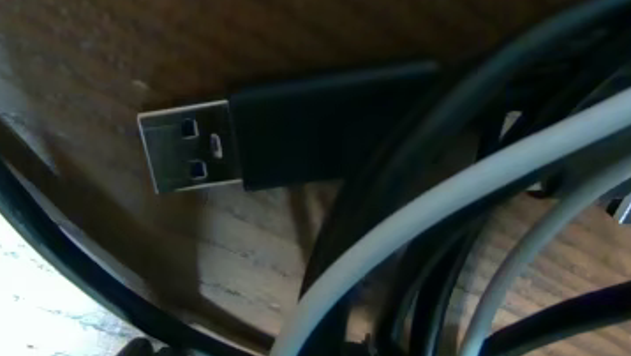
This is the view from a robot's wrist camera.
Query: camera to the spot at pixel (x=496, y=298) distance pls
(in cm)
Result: Maybe 10.5 cm.
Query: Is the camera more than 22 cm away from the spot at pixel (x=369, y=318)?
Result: no
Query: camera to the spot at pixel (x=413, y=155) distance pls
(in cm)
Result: That's 7.9 cm.
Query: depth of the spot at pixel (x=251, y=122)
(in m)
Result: I'd estimate 0.079 m.
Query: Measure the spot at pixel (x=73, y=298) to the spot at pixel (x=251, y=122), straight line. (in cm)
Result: It's about 4.3 cm.
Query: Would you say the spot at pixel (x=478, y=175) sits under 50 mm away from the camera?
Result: no
